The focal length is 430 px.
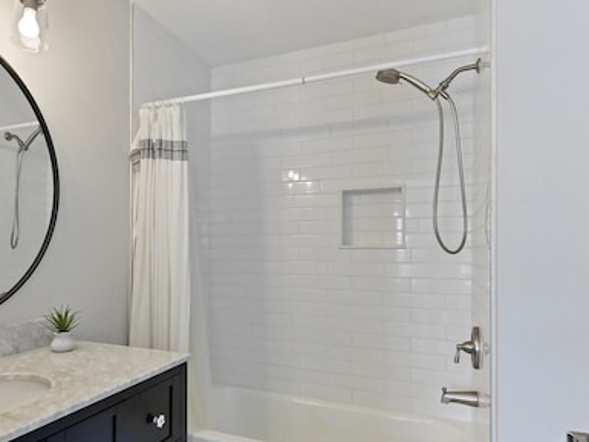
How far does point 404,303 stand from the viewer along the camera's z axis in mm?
2480

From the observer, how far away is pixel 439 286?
243cm

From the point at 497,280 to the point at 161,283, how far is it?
4.47 feet

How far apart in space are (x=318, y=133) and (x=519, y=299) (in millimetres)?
1621

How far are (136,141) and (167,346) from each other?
100 cm

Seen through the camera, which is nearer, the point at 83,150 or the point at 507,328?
the point at 507,328

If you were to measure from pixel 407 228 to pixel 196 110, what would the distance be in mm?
1476

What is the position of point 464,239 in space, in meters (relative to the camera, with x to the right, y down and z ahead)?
(0.84, 0.11, 2.36)

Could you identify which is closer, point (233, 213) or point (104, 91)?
point (104, 91)

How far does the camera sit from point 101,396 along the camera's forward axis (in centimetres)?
98

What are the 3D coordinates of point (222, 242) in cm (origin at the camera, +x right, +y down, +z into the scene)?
(-50, 15, 282)

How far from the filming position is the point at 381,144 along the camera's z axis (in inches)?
102

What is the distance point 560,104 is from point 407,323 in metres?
1.41

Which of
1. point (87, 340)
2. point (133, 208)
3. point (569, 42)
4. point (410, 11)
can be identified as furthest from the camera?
point (410, 11)

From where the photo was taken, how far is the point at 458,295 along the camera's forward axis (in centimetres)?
239

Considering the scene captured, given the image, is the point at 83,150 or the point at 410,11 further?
the point at 410,11

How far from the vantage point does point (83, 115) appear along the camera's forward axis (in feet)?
5.76

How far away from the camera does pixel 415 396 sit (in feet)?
7.93

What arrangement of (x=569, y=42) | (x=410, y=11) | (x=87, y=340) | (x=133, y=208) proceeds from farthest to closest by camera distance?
(x=410, y=11), (x=133, y=208), (x=87, y=340), (x=569, y=42)

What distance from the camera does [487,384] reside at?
153 cm

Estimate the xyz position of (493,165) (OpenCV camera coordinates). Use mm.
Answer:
(599, -164, 1460)

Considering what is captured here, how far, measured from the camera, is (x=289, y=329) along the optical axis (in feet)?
8.75

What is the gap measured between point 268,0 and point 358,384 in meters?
2.13
